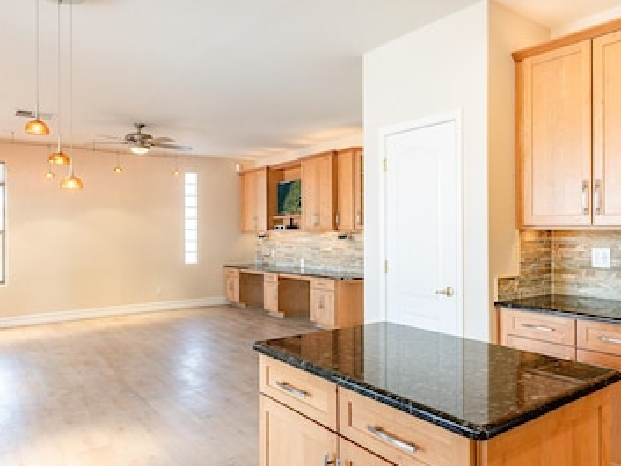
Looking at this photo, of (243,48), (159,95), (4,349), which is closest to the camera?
(243,48)

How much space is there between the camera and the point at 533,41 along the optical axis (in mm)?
3070

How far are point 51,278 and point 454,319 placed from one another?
23.1 ft

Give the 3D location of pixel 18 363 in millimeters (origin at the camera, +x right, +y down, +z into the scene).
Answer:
(-3025, 1381, 5917)

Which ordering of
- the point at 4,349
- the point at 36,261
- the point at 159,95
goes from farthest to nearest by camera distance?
the point at 36,261 > the point at 4,349 > the point at 159,95

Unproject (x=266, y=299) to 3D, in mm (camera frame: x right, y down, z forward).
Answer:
(-641, 1082, 8295)

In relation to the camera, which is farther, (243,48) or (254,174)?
(254,174)

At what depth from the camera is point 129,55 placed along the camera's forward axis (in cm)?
410

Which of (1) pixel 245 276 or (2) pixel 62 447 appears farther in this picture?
(1) pixel 245 276

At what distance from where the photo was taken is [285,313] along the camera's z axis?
315 inches

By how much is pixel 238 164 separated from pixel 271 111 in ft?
13.3

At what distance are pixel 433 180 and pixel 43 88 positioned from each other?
12.8ft

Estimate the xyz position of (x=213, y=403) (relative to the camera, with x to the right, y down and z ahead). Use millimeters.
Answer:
(-742, 1385, 4233)

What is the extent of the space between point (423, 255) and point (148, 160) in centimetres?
675

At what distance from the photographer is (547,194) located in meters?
2.83

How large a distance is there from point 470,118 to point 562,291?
1355mm

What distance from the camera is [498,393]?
1341 mm

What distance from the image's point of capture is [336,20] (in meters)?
3.23

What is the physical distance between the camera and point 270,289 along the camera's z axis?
322 inches

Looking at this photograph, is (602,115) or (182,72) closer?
(602,115)

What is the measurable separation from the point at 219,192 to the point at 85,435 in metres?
6.20

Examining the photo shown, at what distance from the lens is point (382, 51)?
3644mm

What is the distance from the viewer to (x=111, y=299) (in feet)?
28.6
